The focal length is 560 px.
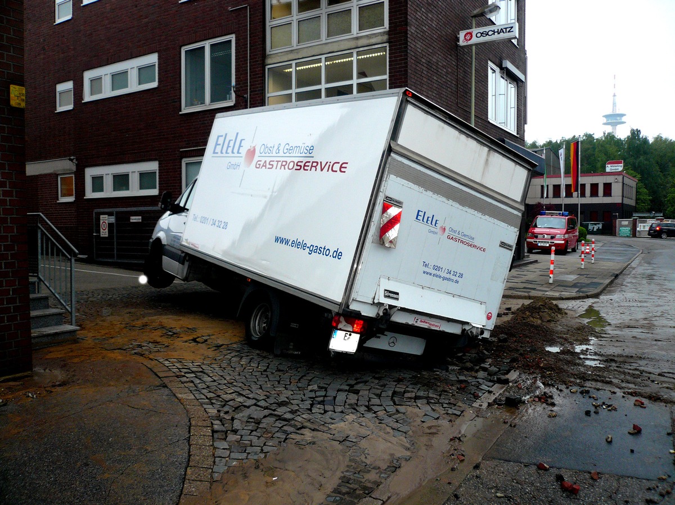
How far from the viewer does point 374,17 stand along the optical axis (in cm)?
1417

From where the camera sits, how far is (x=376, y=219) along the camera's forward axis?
561 cm

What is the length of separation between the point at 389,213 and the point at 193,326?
14.7 feet

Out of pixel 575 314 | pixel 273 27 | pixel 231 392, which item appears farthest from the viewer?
pixel 273 27

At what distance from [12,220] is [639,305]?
39.7ft

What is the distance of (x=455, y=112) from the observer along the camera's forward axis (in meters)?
16.1

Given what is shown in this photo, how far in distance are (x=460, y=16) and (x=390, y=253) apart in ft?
42.2

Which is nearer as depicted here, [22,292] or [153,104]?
[22,292]

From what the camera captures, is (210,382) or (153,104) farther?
(153,104)

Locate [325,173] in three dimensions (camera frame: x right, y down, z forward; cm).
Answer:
(-13, -88, 623)

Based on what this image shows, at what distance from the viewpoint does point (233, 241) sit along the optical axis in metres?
7.80

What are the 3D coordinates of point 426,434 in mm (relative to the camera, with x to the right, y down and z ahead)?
(786, 1607, 4898)

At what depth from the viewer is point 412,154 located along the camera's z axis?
578 centimetres

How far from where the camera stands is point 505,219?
21.7 ft

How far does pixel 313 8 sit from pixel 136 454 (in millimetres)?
13769

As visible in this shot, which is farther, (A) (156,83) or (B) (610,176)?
(B) (610,176)

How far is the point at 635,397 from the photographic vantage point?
5.86 meters

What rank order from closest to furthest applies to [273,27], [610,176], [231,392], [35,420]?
[35,420] → [231,392] → [273,27] → [610,176]

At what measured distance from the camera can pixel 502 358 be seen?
294 inches

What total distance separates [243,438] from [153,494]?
1.07m

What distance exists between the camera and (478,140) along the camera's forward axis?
629cm

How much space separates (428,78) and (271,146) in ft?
28.2

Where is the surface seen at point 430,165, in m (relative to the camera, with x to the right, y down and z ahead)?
(0.98, -0.92, 5.91)
